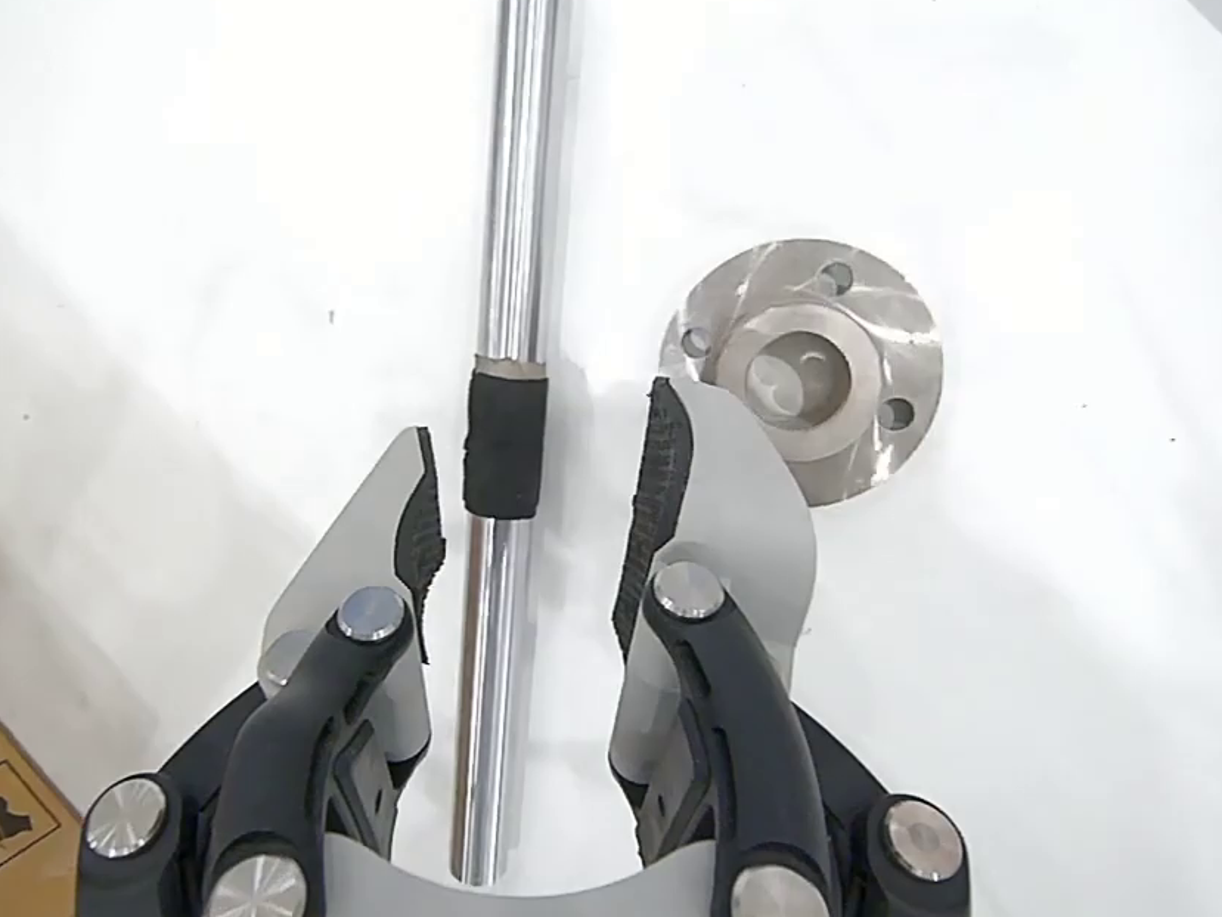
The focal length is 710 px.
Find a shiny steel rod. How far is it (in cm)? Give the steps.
Location: (521, 158)
Edges: (470, 412), (545, 418)
Apparent size = sqrt((545 - 470)**2 + (418 - 412)**2) = 75 px
Real size ~ 1.7 cm
Distance = focal length * real size / apparent size = 710 * 1.7 / 75 = 16.1 cm
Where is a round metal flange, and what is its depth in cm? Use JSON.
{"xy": [802, 368], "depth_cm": 13.7}
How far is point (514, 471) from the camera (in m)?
0.161
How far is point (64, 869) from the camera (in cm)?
24.0
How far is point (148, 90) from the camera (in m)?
0.196
